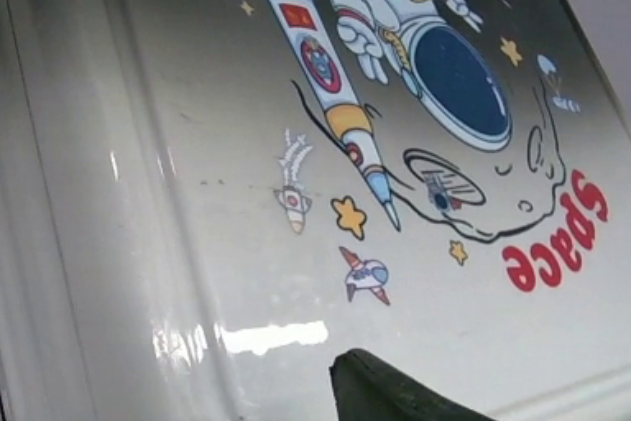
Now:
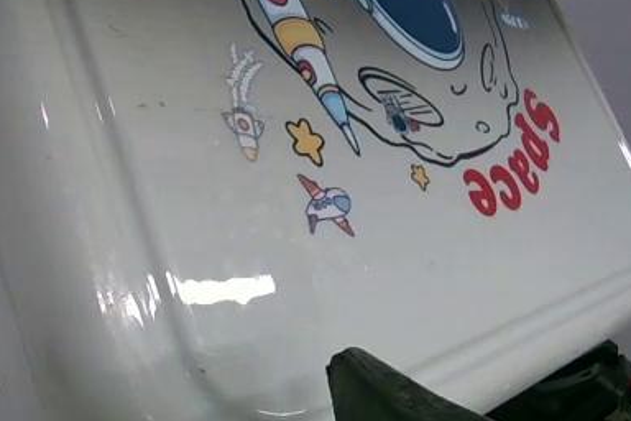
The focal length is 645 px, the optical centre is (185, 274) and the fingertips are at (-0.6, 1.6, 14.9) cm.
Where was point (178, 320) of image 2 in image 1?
[223, 372]
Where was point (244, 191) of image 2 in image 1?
[289, 260]
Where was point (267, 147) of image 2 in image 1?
[312, 221]
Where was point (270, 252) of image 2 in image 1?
[309, 316]
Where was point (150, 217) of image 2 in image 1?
[204, 280]
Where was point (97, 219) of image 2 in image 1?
[158, 279]
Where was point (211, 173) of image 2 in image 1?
[260, 243]
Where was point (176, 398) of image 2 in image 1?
out of view
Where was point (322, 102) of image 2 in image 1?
[367, 181]
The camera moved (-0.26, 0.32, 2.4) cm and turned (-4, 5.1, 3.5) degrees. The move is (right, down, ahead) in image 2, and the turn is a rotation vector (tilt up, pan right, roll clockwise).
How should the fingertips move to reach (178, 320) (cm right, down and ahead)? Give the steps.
Match in image 1: (223, 372)
Lens distortion: small
With the camera's turn undone = (223, 372) rotated by (4, -5.1, -3.5) degrees = (170, 325)
Disparity in x = 170 - 178 = -8 px, too small to triangulate
Depth: about 15.4 cm
Right of the camera = (x - centre x) * depth / focal length = (178 - 185) * 15.4 / 645 = -0.2 cm
Down from the camera = (y - centre y) * depth / focal length = (320 - 274) * 15.4 / 645 = 1.1 cm
From the fingertips = (right, down, depth) - fingertips = (-0.2, 1.1, 15.4) - (-0.6, 1.6, 14.9) = (0.4, -0.5, 0.5) cm
Between the fingers? maybe
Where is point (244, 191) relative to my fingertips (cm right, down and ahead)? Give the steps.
Match in image 1: (289, 260)
Lens distortion: small
With the camera's turn undone = (289, 260) rotated by (4, -5.1, -3.5) degrees = (229, 211)
Disparity in y = 211 - 191 = 20 px
Pixels from centre = 211 - 274 = -63 px
Depth = (focal length * move down - pixels from centre * move ahead) / disparity = (645 * 0.32 - (-63) * 2.4) / 20 = (206.4 - (-151.2)) / 20 = 357.6 / 20 = 17.9 cm
Right of the camera = (x - centre x) * depth / focal length = (244 - 185) * 17.9 / 645 = 1.6 cm
Down from the camera = (y - centre y) * depth / focal length = (191 - 274) * 17.9 / 645 = -2.3 cm
From the fingertips = (right, down, depth) - fingertips = (1.6, -2.3, 17.9) - (-0.6, 1.6, 14.9) = (2.2, -3.9, 3.0) cm
Between the fingers? no
